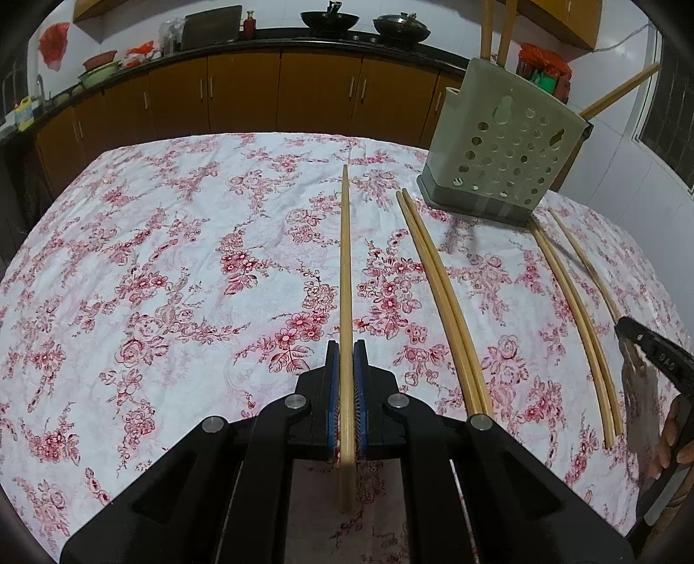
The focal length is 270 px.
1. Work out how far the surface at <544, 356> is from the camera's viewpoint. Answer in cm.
About 14.4 cm.
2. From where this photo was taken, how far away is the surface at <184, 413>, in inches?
3.9 in.
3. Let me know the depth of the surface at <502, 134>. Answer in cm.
Maybe 16.8 cm.
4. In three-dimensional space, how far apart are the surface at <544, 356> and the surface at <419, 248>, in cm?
Just about 12.3 cm.
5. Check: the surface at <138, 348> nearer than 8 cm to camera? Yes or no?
No.
